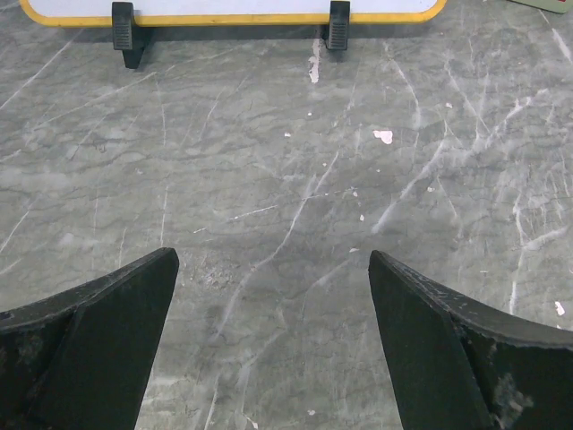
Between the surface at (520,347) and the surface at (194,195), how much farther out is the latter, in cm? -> About 15.8 centimeters
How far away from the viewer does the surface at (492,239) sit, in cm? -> About 19.5 centimeters
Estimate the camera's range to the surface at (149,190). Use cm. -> About 21.6 centimeters
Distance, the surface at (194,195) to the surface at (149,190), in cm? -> About 2.9 centimeters
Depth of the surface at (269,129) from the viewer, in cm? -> About 23.4 centimeters
